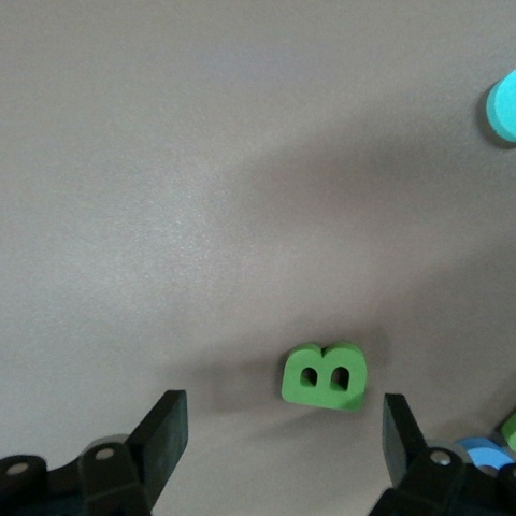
<question>Before the grasp: does the green letter @ column 309, row 384 fit within a 3 inches grip aperture? Yes or no?</question>
<answer>Yes.</answer>
<question>What's the depth to the green letter @ column 309, row 384 (inches)? No need to be exact. Answer in a sentence.</question>
<answer>It's roughly 6 inches from the lens.</answer>
